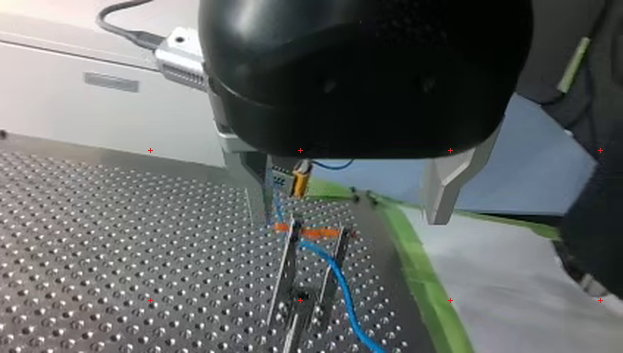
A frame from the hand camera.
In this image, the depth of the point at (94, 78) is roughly 103 centimetres.
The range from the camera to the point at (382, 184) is 80 centimetres.
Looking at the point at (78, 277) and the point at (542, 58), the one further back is the point at (542, 58).
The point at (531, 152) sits 93 centimetres from the camera.
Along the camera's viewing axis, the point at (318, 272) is 48 centimetres out.
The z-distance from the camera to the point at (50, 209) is 47 centimetres.
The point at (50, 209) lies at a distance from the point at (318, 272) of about 29 centimetres.
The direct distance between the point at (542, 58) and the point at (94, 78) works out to 105 centimetres.
